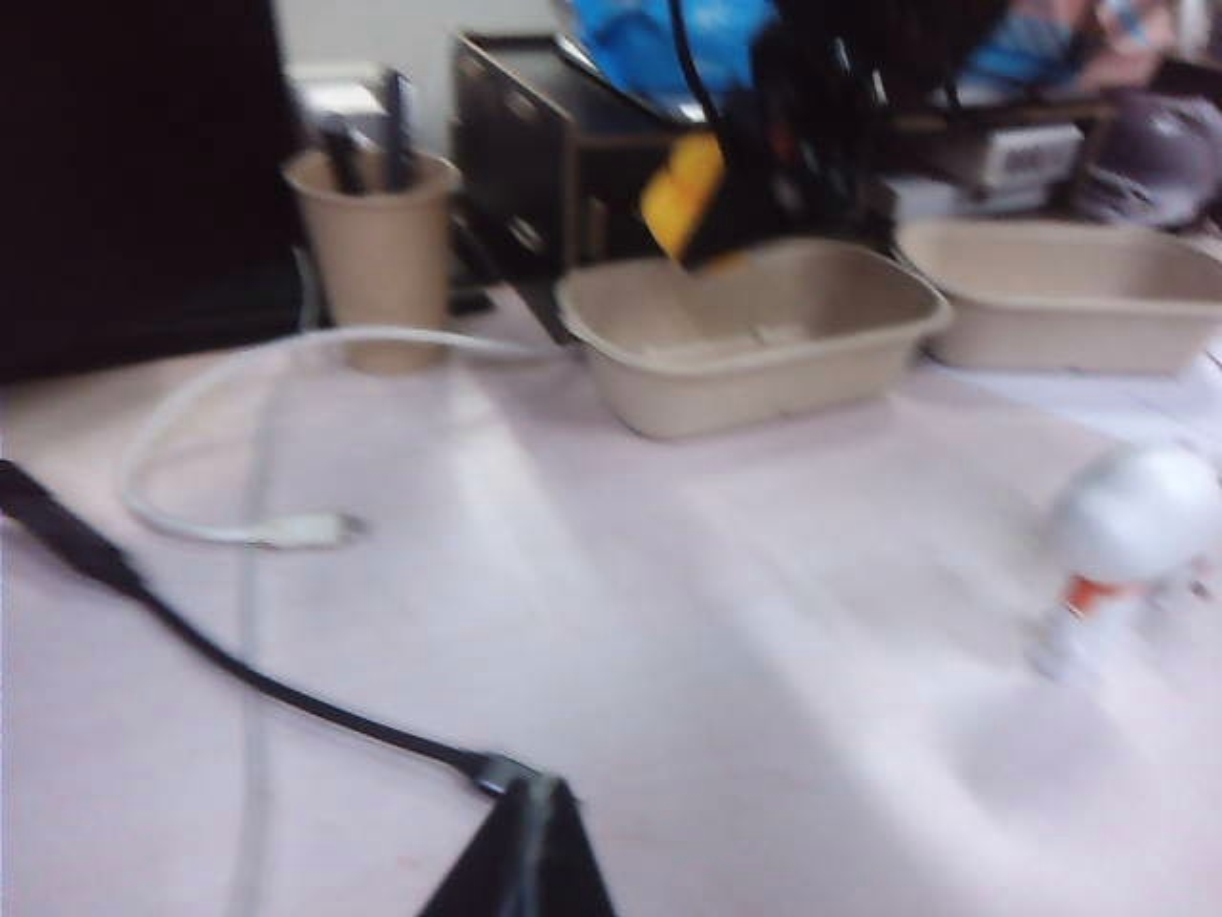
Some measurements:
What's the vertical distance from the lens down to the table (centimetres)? It's 22.4 cm up.
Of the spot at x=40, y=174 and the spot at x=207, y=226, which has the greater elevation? It's the spot at x=40, y=174.
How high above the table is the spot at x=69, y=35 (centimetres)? Its height is 15.8 cm.
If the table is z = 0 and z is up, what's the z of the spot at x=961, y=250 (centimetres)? It's 3.3 cm up.
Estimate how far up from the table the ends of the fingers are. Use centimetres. The tips are 13.8 cm up.
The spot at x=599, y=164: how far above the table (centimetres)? It's 9.9 cm up.
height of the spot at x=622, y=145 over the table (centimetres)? Its height is 10.7 cm.
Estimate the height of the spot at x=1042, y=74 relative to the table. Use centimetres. Its height is 12.5 cm.
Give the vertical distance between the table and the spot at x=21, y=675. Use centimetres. It's 0.0 cm up.
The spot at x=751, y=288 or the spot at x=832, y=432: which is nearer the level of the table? The spot at x=832, y=432 is lower.
